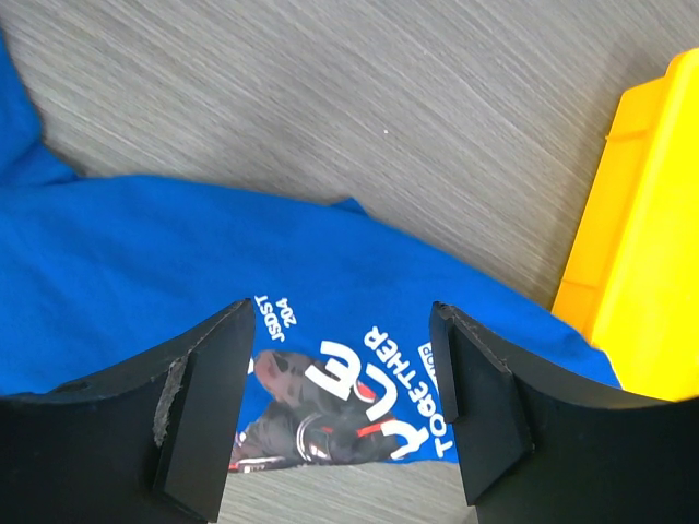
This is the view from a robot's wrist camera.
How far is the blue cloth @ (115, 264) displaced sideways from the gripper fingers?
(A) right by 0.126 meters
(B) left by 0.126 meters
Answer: (B) left by 0.126 meters
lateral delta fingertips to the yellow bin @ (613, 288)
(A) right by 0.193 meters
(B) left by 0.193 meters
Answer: (A) right by 0.193 meters
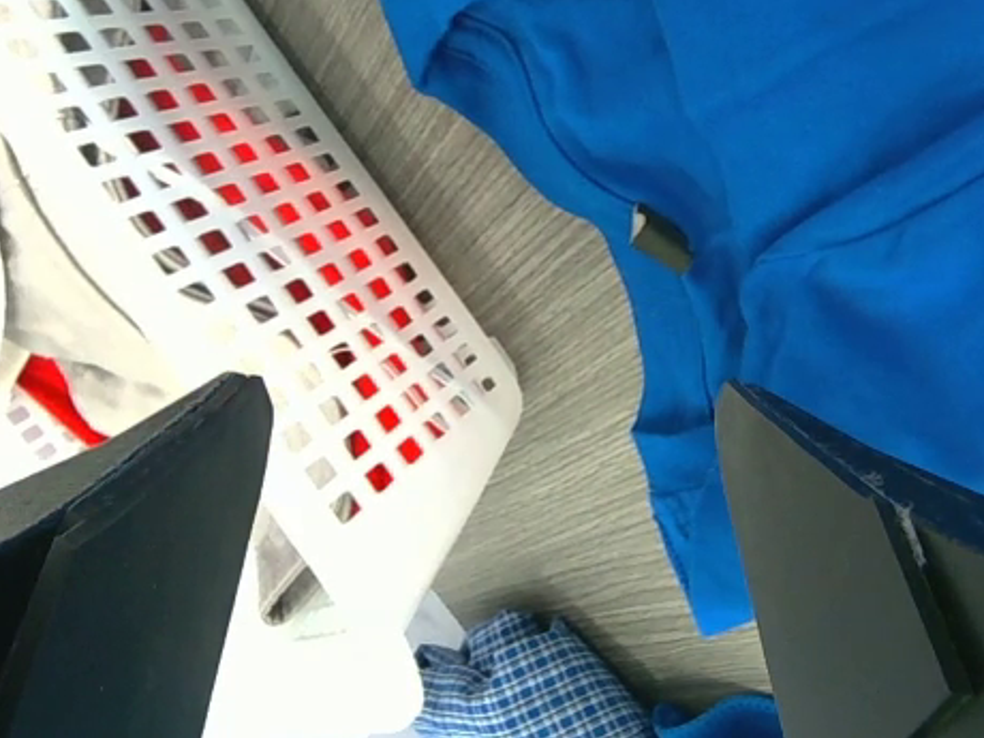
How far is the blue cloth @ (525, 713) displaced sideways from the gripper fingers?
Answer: right by 0.008 meters
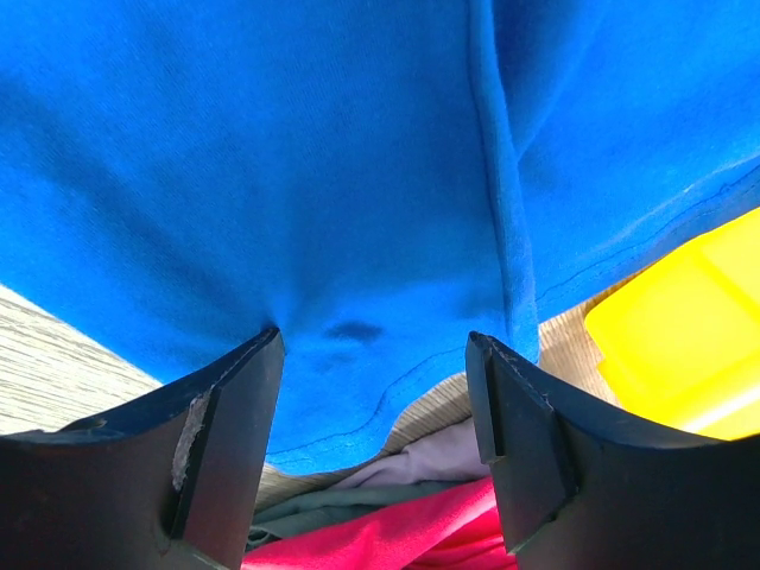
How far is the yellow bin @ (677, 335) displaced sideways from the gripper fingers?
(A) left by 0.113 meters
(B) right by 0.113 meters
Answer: (B) right by 0.113 meters
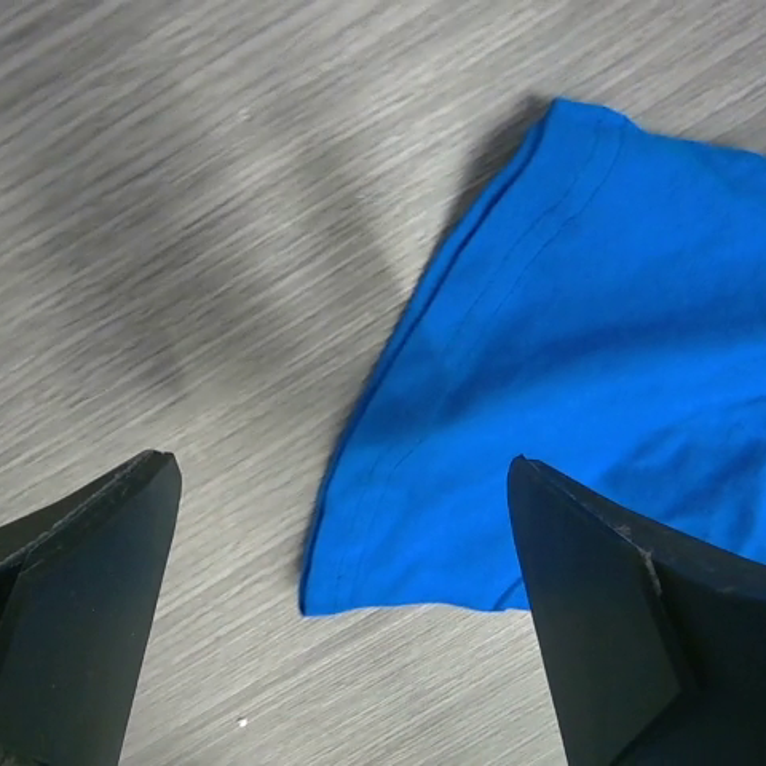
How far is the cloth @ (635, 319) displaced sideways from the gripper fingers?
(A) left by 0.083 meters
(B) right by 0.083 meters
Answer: (B) right by 0.083 meters
